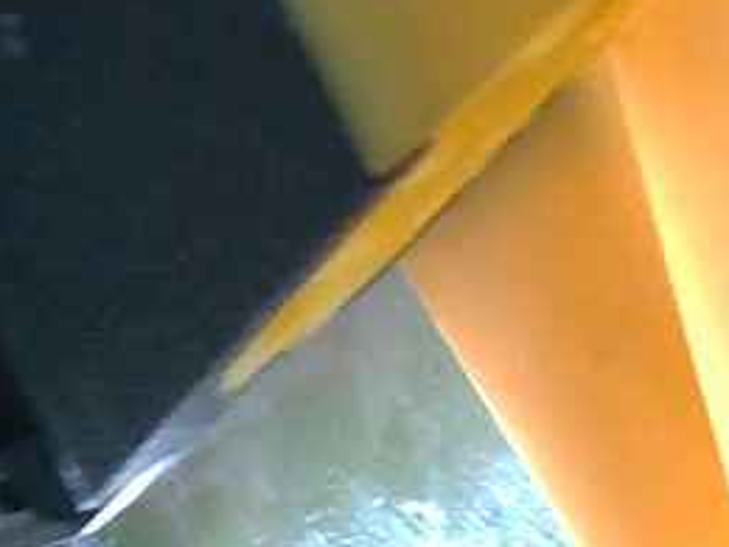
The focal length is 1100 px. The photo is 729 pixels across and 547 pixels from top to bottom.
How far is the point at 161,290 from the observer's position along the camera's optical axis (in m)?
0.075

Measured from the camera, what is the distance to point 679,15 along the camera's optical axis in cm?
9.2

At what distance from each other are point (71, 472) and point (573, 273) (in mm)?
58

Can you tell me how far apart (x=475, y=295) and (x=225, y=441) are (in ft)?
0.368

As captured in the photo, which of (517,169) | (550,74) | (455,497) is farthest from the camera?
(455,497)

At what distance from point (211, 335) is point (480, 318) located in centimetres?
6.7

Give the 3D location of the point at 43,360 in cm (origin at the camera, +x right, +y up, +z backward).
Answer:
(-2.1, -0.6, -7.9)

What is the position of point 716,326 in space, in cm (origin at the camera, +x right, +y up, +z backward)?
(3.4, -0.5, -10.2)

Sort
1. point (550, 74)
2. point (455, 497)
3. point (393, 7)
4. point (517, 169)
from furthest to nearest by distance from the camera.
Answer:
point (455, 497), point (517, 169), point (550, 74), point (393, 7)

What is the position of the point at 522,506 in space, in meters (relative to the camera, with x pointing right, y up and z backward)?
(0.021, -0.031, -0.147)

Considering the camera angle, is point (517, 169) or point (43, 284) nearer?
point (43, 284)

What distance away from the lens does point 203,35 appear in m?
0.069

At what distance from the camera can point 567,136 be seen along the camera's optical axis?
0.113 m

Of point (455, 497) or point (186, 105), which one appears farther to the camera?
point (455, 497)

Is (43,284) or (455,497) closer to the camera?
(43,284)

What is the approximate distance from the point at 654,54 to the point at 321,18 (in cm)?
4.3

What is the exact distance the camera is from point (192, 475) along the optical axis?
0.859ft

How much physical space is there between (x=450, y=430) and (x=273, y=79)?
0.097 metres

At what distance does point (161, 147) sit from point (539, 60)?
0.087 feet

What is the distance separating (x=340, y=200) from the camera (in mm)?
69

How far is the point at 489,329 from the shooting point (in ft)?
0.445

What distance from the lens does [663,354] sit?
0.111 meters

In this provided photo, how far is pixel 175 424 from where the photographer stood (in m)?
0.081
